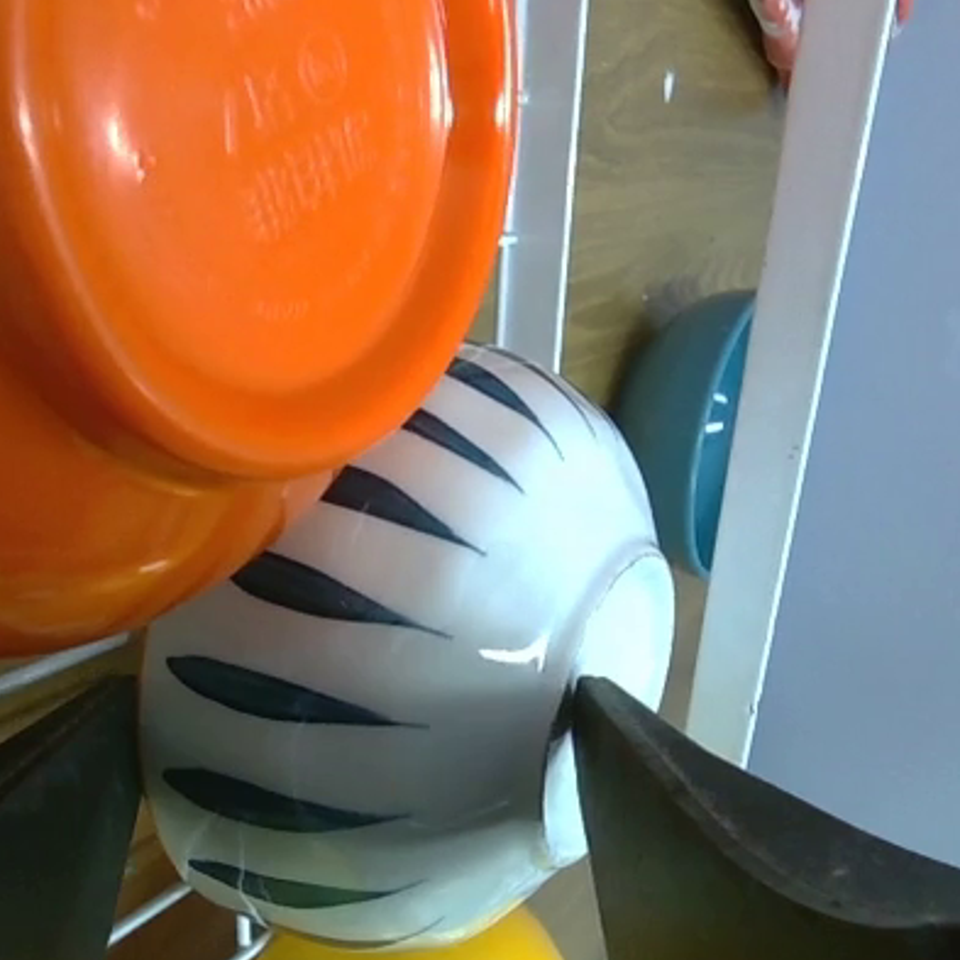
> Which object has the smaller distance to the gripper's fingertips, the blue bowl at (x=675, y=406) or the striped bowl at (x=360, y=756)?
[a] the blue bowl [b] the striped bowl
b
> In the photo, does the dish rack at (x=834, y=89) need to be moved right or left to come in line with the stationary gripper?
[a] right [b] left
b
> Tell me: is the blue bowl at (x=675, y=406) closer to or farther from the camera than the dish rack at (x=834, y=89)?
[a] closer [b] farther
b
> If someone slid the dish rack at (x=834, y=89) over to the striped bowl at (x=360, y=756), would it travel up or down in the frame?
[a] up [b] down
b
